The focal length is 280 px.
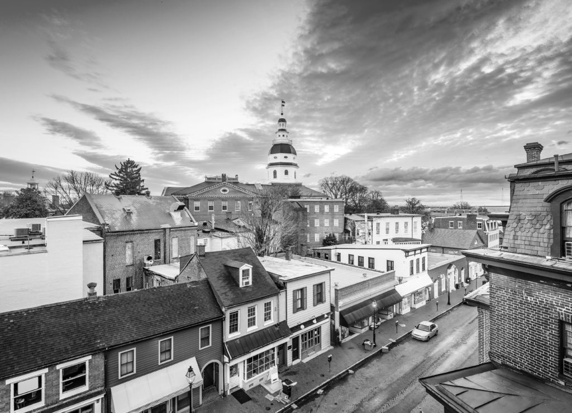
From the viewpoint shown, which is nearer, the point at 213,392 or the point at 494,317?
the point at 494,317

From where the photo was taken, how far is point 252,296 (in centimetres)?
1708

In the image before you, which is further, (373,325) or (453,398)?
(373,325)

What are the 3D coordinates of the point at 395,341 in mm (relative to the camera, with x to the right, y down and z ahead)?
(8684, 10772, 22156)

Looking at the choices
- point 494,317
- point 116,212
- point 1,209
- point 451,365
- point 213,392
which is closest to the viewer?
point 494,317

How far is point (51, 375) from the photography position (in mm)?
11109

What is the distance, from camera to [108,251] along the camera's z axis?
27.2 metres

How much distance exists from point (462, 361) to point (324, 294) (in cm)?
1015

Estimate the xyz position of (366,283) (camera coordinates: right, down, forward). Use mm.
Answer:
(7152, 6806, 24688)

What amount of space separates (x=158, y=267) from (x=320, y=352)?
19.0 m

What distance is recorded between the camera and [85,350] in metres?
11.8

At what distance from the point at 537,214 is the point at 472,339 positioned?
62.7 ft

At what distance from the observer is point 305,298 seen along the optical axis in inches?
771

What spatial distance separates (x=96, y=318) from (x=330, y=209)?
42653 mm

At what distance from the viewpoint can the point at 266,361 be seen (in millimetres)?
17516

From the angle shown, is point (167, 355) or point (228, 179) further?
point (228, 179)

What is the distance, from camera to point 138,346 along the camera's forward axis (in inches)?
520

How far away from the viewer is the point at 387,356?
2003 cm

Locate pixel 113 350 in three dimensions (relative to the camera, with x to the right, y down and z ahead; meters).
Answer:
(-7.76, 6.50, 12.55)

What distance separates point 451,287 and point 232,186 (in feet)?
133

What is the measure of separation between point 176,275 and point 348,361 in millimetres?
14694

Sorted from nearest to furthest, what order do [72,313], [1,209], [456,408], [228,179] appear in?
[456,408]
[72,313]
[1,209]
[228,179]

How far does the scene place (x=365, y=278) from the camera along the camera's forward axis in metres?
26.9
